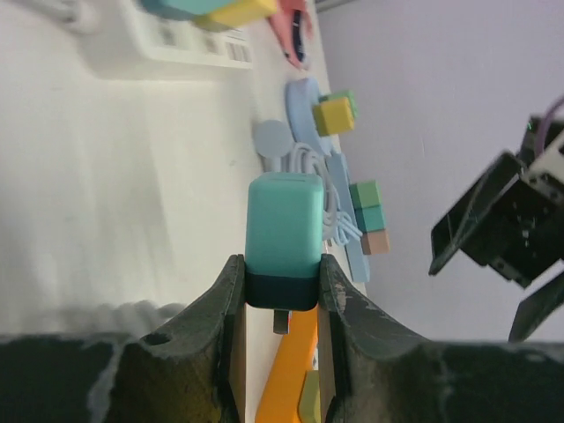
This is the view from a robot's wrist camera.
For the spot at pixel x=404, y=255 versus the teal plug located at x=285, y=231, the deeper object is the spot at pixel x=404, y=255.
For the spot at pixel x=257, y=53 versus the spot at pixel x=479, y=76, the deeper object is the spot at pixel x=479, y=76.
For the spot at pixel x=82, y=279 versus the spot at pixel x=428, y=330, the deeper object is the spot at pixel x=428, y=330.
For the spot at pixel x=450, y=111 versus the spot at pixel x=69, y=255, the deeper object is the spot at pixel x=450, y=111.
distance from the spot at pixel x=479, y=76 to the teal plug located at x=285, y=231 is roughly 81.0 cm
